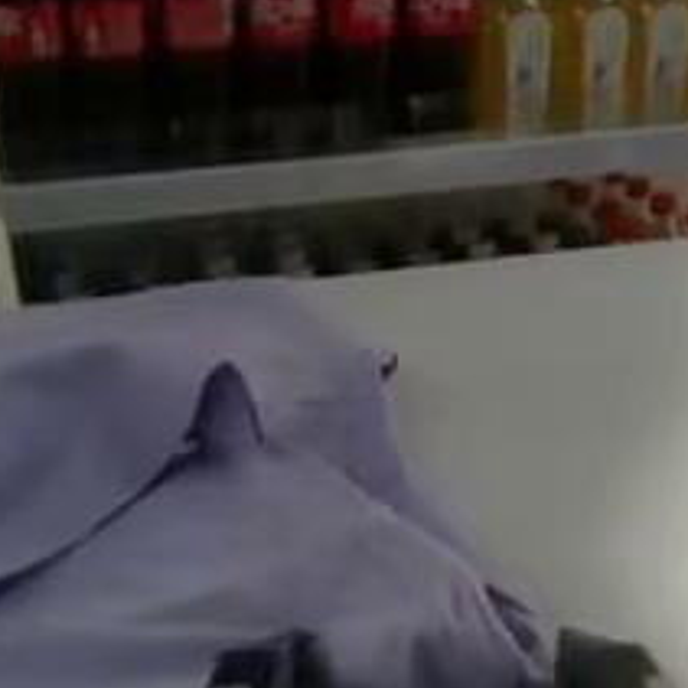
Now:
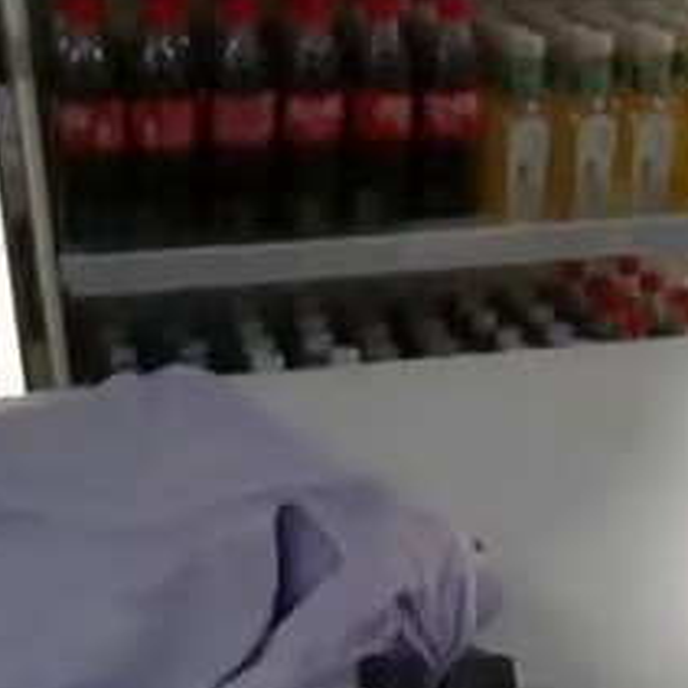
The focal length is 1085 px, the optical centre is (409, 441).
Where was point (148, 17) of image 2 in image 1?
out of view
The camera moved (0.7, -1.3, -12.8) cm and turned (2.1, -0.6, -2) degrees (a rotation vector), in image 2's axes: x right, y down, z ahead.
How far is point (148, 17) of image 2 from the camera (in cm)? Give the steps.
In image 1: out of view, so can't triangulate
Estimated depth ≈ 101.3 cm
